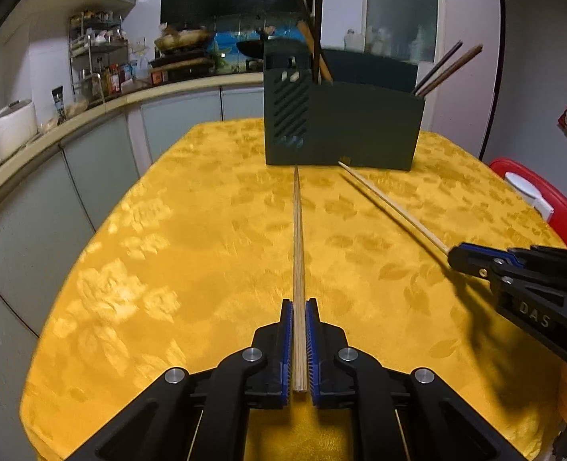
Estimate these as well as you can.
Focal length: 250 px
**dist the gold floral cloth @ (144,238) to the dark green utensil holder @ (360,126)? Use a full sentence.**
Measured in 3D, the distance from the gold floral cloth @ (144,238) to the dark green utensil holder @ (360,126) is 27.7 cm.

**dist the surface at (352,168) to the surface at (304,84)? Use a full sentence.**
Measured in 3D, the distance from the surface at (352,168) to the surface at (304,84) is 12.9 cm.

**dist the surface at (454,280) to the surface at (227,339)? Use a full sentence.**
Measured in 3D, the distance from the surface at (454,280) to the surface at (227,339) is 17.5 cm.

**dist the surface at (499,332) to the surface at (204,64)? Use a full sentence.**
Measured in 3D, the distance from the surface at (499,332) to the surface at (204,64) is 128.6 cm.

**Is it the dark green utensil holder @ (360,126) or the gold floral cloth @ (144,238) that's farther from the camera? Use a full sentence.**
From the camera's viewpoint, the farther of the dark green utensil holder @ (360,126) and the gold floral cloth @ (144,238) is the dark green utensil holder.

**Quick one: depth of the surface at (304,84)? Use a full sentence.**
Along the camera's viewing axis, the surface at (304,84) is 25.0 cm out.

